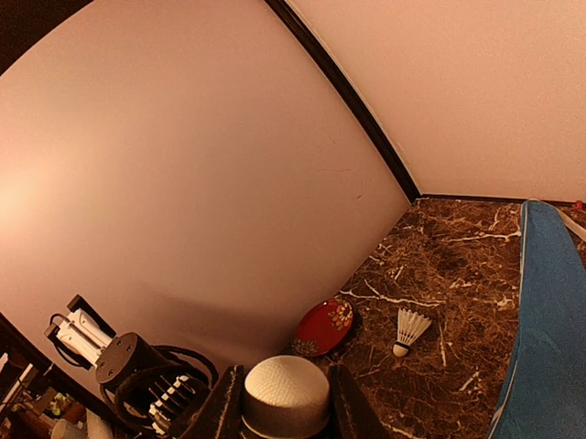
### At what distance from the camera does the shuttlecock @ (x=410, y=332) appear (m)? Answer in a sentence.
Seen from the camera, the shuttlecock @ (x=410, y=332) lies at a depth of 0.478 m.

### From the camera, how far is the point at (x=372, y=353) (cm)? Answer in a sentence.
Relative to the camera, the point at (x=372, y=353) sits at a depth of 53.5 cm.

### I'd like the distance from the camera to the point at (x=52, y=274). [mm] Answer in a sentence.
The distance between the lens and the point at (x=52, y=274) is 539 mm.

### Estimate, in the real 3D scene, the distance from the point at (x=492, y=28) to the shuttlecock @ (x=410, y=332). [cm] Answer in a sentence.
The segment joining the point at (x=492, y=28) and the shuttlecock @ (x=410, y=332) has a length of 53.3 cm.

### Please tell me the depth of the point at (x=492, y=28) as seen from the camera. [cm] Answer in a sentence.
Seen from the camera, the point at (x=492, y=28) lies at a depth of 37.4 cm.

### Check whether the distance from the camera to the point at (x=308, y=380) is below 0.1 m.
yes

